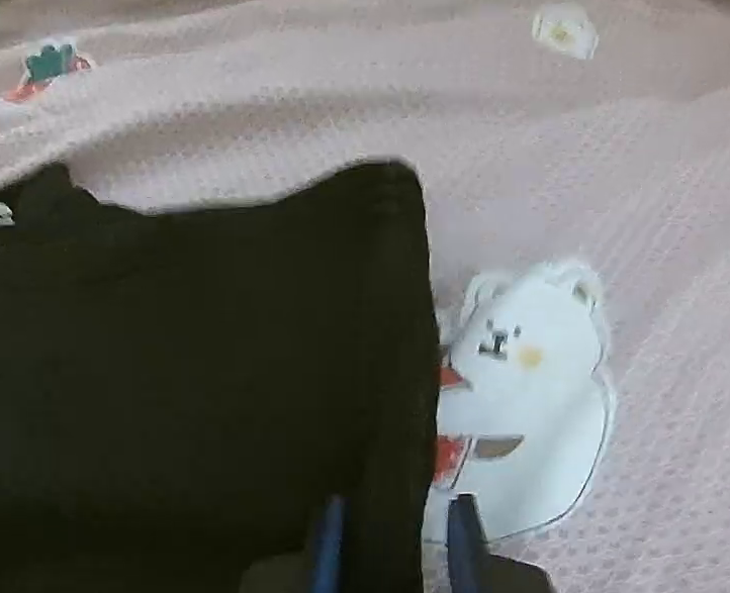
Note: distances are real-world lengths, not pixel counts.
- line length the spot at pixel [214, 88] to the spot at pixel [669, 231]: 0.19 m
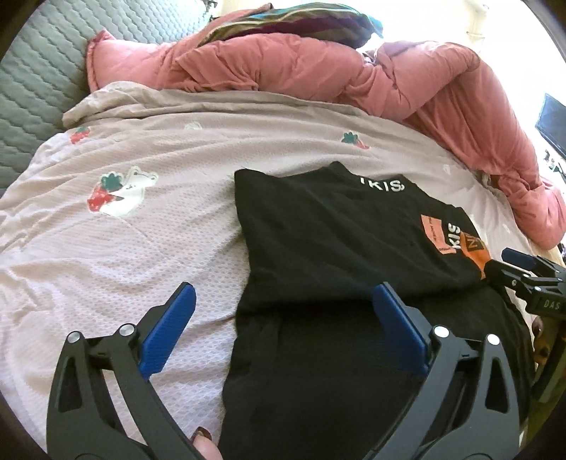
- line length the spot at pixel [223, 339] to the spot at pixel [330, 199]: 0.18 m
